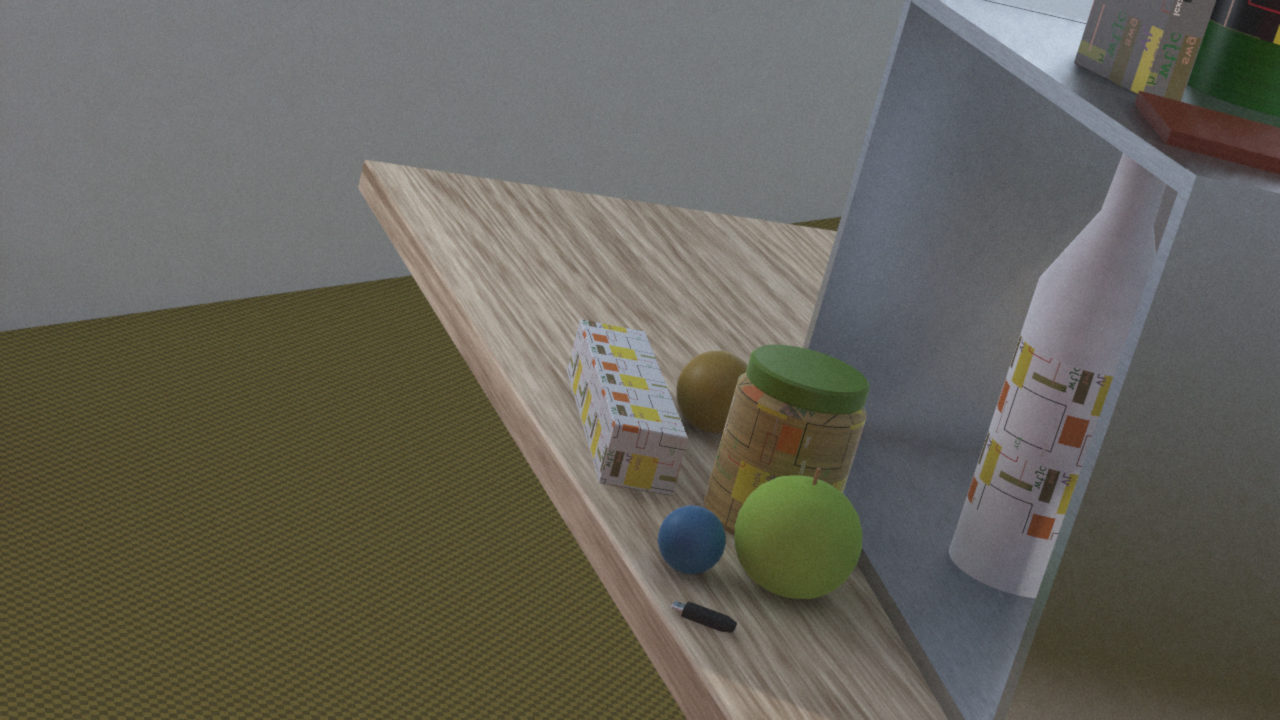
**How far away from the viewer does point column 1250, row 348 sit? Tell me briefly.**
I'd say 0.99 m.

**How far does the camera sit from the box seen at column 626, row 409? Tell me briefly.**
Its depth is about 1.31 m.

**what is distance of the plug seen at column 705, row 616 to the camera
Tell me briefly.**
Around 1.14 m.

